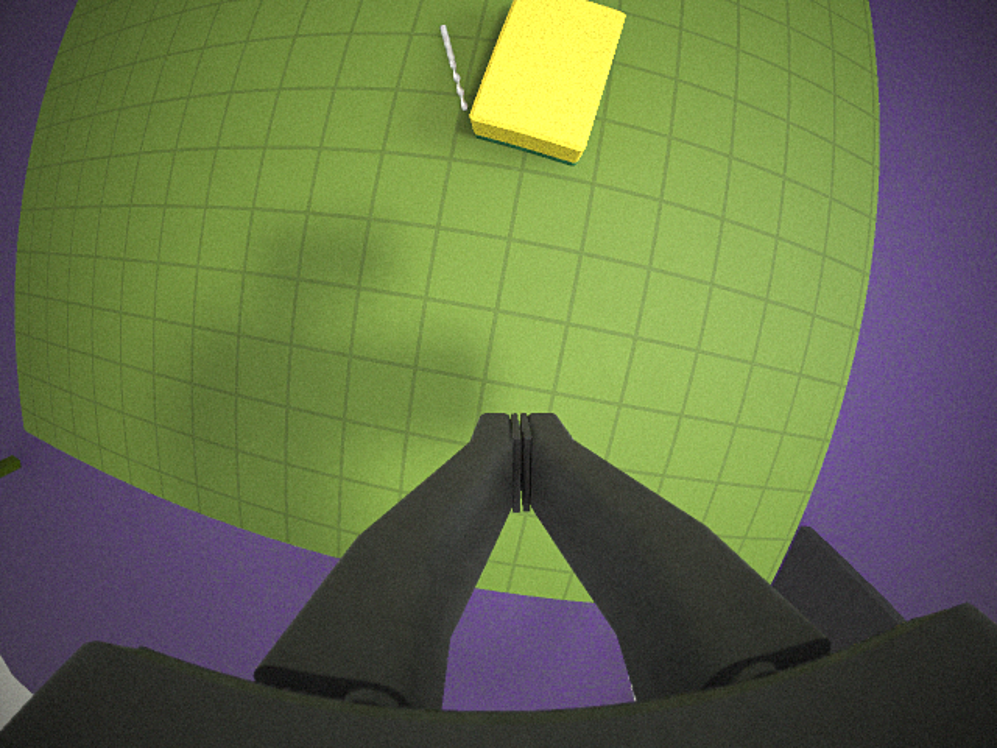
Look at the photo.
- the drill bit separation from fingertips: 0.204 metres
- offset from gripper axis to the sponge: 0.017 metres right, 0.153 metres up
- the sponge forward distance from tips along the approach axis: 0.067 metres
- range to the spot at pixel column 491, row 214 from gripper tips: 0.136 metres
